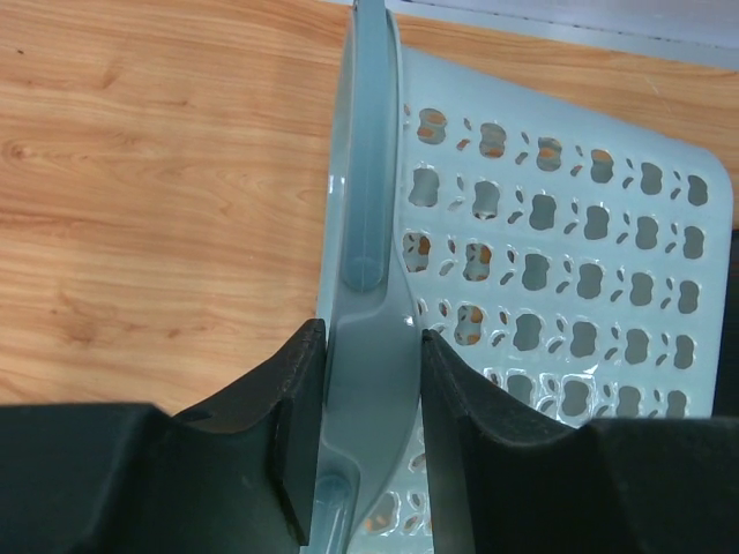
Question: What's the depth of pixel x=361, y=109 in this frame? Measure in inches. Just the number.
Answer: 5.0

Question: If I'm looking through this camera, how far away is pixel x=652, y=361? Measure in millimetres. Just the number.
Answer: 178

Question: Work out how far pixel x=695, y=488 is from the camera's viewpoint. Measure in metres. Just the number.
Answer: 0.031

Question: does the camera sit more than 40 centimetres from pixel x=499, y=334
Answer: No

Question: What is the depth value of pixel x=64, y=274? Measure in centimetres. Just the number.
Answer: 33.7

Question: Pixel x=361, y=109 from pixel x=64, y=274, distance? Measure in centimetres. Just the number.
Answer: 31.5

